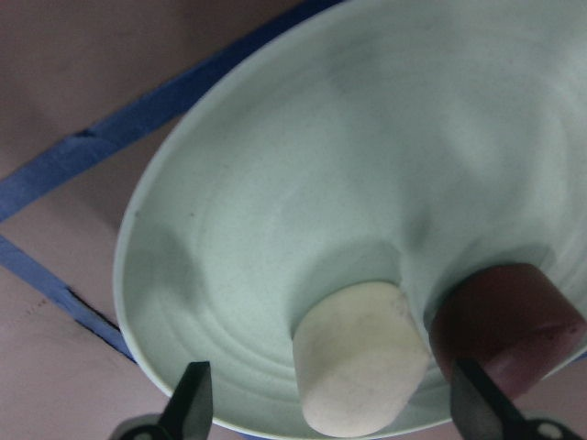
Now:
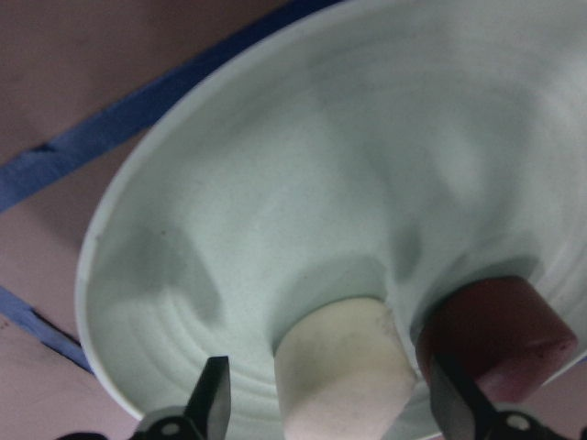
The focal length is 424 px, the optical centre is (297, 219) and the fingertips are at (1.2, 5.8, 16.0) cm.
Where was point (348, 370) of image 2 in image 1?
[364, 348]
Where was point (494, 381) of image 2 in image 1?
[506, 363]
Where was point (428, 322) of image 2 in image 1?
[442, 307]
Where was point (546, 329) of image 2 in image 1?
[557, 314]
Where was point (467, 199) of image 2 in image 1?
[479, 185]
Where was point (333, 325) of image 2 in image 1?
[349, 307]
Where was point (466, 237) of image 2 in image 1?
[478, 224]
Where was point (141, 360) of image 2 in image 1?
[168, 338]
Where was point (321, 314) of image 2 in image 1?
[338, 297]
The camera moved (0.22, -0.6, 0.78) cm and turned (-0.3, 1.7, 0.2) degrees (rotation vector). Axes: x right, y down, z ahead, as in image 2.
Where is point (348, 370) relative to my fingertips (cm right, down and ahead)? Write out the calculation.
In image 1: (364, 348)
Lens distortion: small
With the camera's turn undone = (364, 348) rotated by (0.3, -1.7, -0.2) degrees = (352, 345)
Disparity in y = 345 - 370 = -25 px
Pixels from centre = 345 - 219 = 126 px
Depth = (focal length * move down - pixels from centre * move ahead) / disparity = (424 * (-0.6) - 126 * 0.78) / (-25) = (-254.4 - 98.28) / (-25) = -352.68 / (-25) = 14.1 cm
Right of the camera = (x - centre x) * depth / focal length = (348 - 297) * 14.1 / 424 = 1.7 cm
Down from the camera = (y - centre y) * depth / focal length = (370 - 219) * 14.1 / 424 = 5.0 cm
Offset = (right, down, depth) - fingertips = (1.7, 5.0, 14.1) - (1.2, 5.8, 16.0) = (0.5, -0.8, -1.9) cm
Is that point where the fingertips would close? maybe
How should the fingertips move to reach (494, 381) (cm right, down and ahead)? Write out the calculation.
In image 1: (506, 363)
Lens distortion: small
With the camera's turn undone = (506, 363) rotated by (0.3, -1.7, -0.2) degrees = (491, 358)
Disparity in y = 358 - 381 = -23 px
Pixels from centre = 358 - 219 = 139 px
Depth = (focal length * move down - pixels from centre * move ahead) / disparity = (424 * (-0.6) - 139 * 0.78) / (-23) = (-254.4 - 108.42) / (-23) = -362.82 / (-23) = 15.8 cm
Right of the camera = (x - centre x) * depth / focal length = (494 - 297) * 15.8 / 424 = 7.3 cm
Down from the camera = (y - centre y) * depth / focal length = (381 - 219) * 15.8 / 424 = 6.0 cm
Offset = (right, down, depth) - fingertips = (7.3, 6.0, 15.8) - (1.2, 5.8, 16.0) = (6.1, 0.2, -0.2) cm
Is that point where the fingertips would close? no
